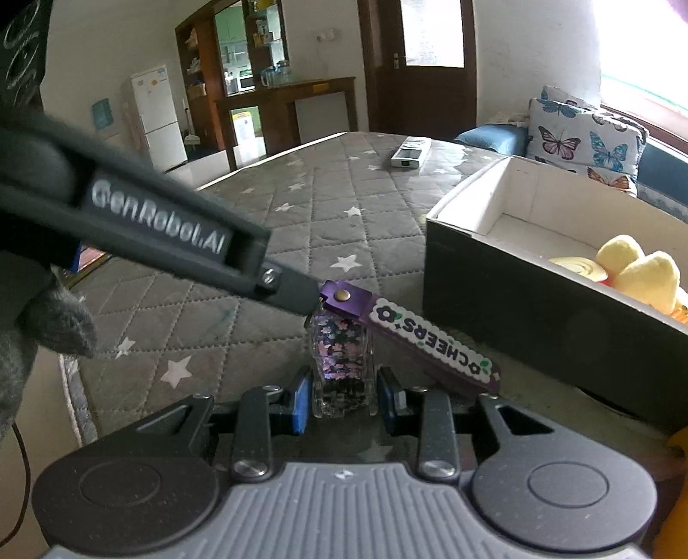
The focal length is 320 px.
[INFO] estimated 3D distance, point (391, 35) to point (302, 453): 2.7 m
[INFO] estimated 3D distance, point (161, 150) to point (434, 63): 3.1 m
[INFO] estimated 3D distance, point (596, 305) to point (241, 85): 4.7 m
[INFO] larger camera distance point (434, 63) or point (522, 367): point (434, 63)
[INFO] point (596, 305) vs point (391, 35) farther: point (391, 35)
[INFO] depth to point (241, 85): 3.5 m
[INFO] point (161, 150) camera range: 3.1 m
